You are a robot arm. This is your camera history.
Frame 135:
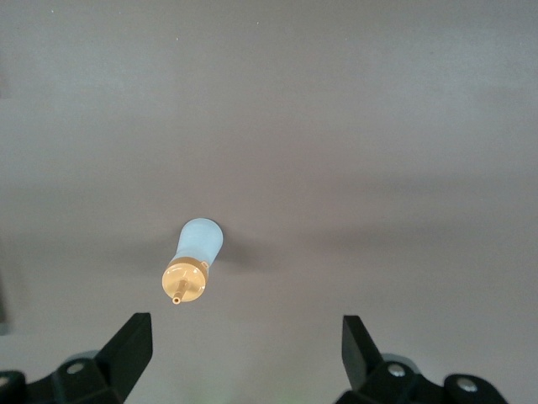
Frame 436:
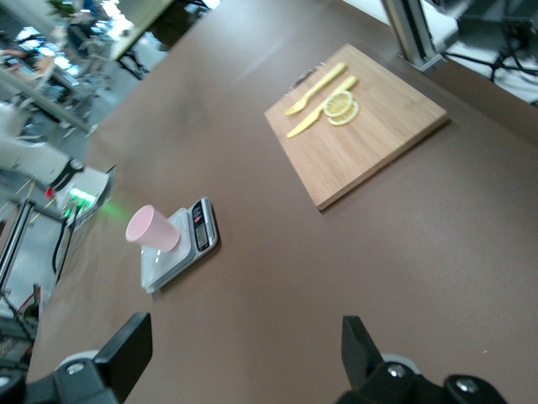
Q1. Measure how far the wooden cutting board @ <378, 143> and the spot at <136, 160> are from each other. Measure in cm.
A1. 88.7

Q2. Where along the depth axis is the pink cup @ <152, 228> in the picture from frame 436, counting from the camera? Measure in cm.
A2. 61.4

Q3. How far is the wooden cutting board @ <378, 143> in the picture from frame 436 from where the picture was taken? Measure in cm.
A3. 51.8

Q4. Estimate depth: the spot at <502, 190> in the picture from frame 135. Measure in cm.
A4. 54.0

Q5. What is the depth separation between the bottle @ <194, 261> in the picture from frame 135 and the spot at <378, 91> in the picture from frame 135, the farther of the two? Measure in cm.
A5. 9.5

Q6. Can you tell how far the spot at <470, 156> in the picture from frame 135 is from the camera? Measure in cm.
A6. 52.4

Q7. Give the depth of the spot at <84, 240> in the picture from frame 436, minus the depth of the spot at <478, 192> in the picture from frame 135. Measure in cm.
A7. 51.1

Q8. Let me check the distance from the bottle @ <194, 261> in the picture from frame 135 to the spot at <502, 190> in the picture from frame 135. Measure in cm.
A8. 51.2

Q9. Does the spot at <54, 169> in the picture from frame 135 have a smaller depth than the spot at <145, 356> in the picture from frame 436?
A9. no

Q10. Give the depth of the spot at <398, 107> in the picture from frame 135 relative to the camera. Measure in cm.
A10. 50.1

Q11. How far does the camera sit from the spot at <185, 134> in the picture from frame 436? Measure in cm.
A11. 99.3

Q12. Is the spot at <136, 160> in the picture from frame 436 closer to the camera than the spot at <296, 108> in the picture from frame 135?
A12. no

